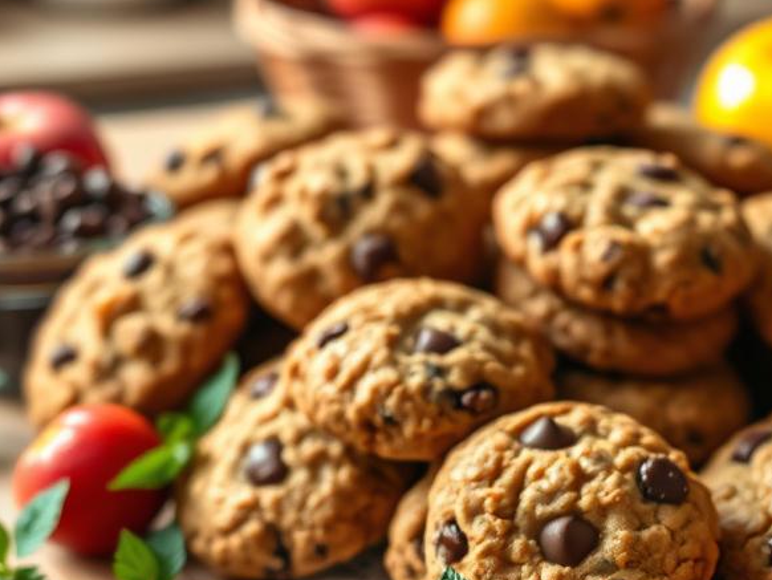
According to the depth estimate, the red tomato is 66.6 centimetres from the camera.
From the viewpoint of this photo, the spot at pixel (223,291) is 69.2 centimetres away.
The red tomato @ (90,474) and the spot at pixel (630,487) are 15.9 centimetres apart.
